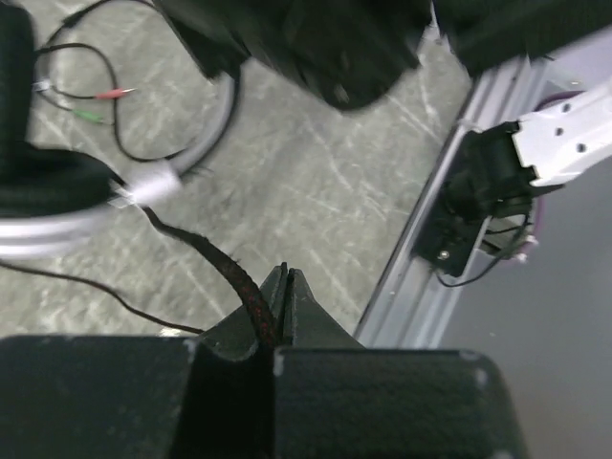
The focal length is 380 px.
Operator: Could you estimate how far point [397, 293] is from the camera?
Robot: 45.0 centimeters.
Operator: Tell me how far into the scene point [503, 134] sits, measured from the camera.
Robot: 34.6 centimeters.
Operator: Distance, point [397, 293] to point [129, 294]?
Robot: 30.6 centimeters.
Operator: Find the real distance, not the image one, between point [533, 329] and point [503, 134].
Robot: 26.3 centimeters.
